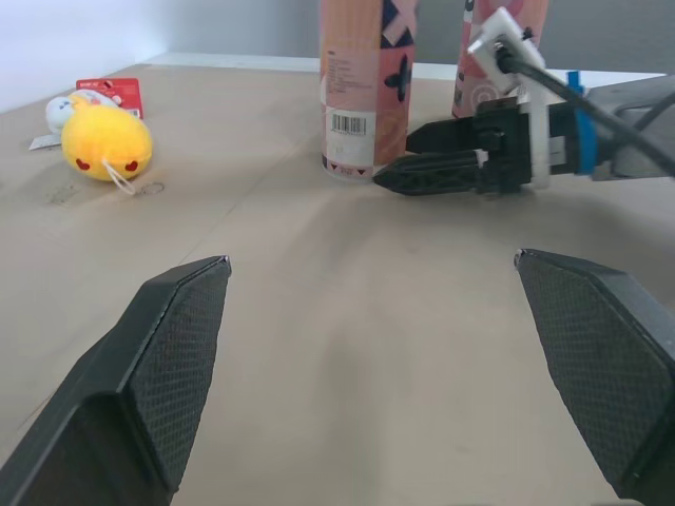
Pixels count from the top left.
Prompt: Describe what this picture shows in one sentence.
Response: A gripper's two dark jaws frame a beige tabletop with a yellow plush toy, pink patterned cylindrical containers and another robotic gripper near the back.

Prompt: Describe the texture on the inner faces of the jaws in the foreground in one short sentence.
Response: They have a fine, grid-like mesh texture.

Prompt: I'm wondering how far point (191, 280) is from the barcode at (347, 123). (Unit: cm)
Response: 24.0 cm

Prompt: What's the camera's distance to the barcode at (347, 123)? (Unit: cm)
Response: 29.6 cm

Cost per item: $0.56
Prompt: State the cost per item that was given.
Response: The cost per item is $0.56.

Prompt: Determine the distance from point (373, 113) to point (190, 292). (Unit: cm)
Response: 24.2 cm

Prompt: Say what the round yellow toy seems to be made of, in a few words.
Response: Soft plush fabric

